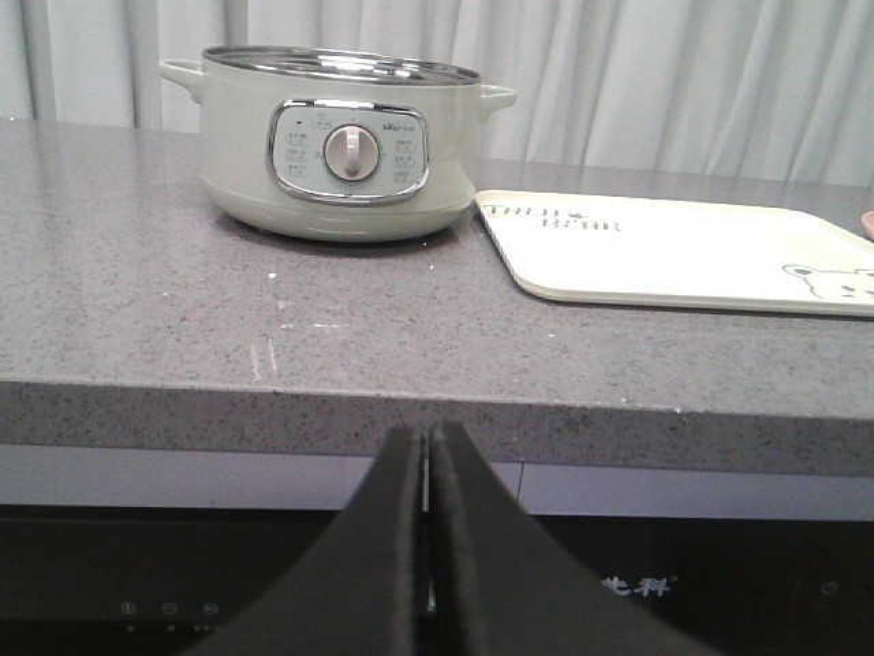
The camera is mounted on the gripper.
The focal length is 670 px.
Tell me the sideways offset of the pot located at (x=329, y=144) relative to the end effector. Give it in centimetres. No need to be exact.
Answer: left by 6
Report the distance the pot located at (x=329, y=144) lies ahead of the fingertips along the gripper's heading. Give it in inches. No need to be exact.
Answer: 16
